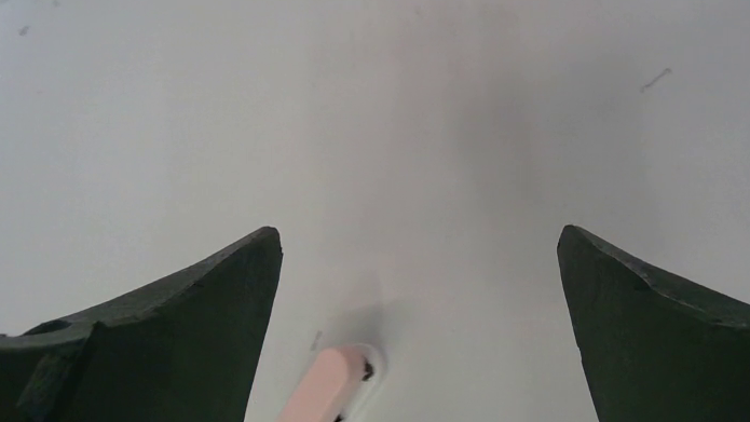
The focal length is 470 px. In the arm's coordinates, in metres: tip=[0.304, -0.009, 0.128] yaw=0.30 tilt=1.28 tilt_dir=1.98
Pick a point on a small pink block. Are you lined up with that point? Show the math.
Small pink block: pixel (330, 382)
Going straight down, the gripper lands at: (493, 289)
Error right in the picture ≈ -0.075 m
Error up in the picture ≈ -0.047 m
Picture right, in the arm's axes = (cos(yaw), sin(yaw)) = (cos(0.30), sin(0.30)) = (0.955, 0.296)
Picture up, in the arm's axes = (-sin(yaw), cos(yaw)) = (-0.296, 0.955)
Move = error right × picture right + error up × picture up = -0.075 × (0.955, 0.296) + (-0.047) × (-0.296, 0.955) = (-0.058, -0.067) m
Goal = tip + move = (0.304, -0.009) + (-0.058, -0.067) = (0.246, -0.076) m
Length of the move = √((-0.058)² + (-0.067)²) = 0.089 m
Lined up (within 0.02 m)? 0.089 ≥ 0.02, so no
